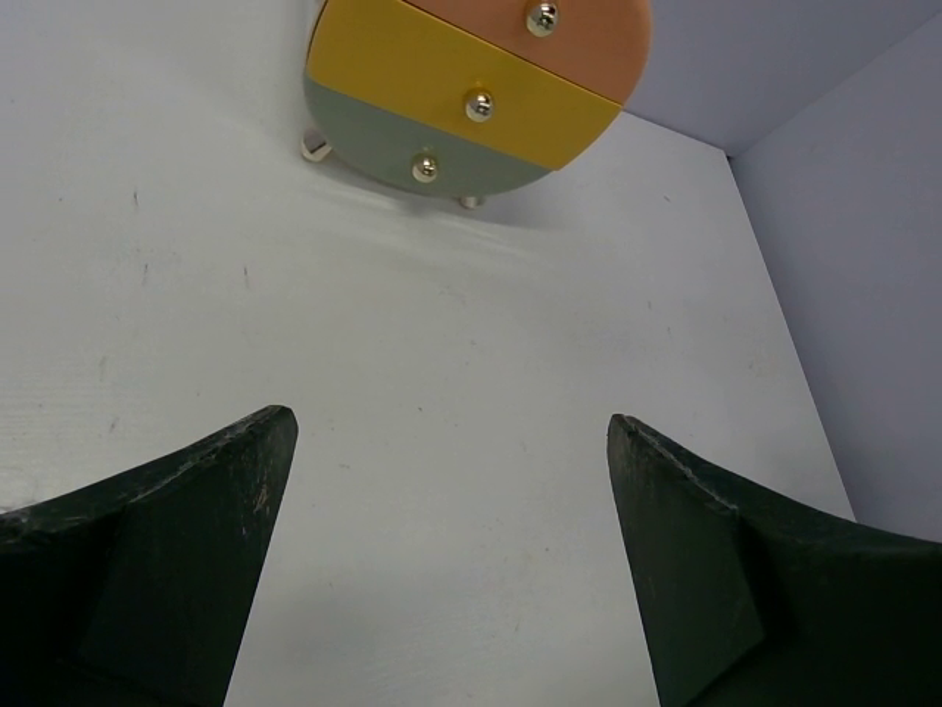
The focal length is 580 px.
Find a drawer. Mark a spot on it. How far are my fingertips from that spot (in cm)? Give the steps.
Where the fingertips would meet: pixel (447, 423), depth ≈ 14.9 cm
Drawer: pixel (380, 52), depth ≈ 35.9 cm
Ahead = object depth − fingertip depth = 35.9 − 14.9 = 21.0 cm
Right of the fingertips ≈ -5.1 cm
Down from the fingertips ≈ -20.8 cm
Total distance = √(ahead² + right² + down²) = √(21.0² + (-5.1)² + (-20.8)²) = 30.0 cm
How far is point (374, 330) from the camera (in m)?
0.46
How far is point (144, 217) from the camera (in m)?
0.39
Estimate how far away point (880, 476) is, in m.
0.74
